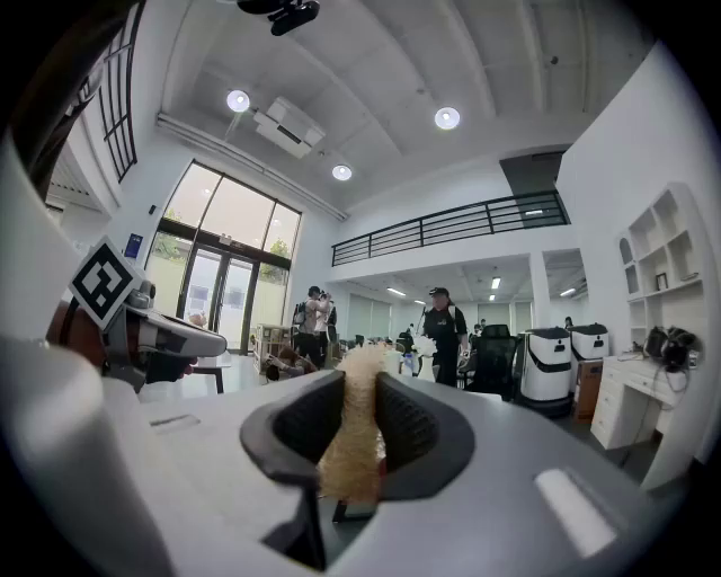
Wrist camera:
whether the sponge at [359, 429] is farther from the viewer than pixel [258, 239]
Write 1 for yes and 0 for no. 0
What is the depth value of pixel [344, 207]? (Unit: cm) 549.1cm
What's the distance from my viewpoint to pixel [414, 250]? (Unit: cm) 369.1cm
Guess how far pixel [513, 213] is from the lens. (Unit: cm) 255.1cm
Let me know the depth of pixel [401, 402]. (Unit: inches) 3.0in
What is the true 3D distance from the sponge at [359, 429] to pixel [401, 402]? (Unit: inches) 1.9in
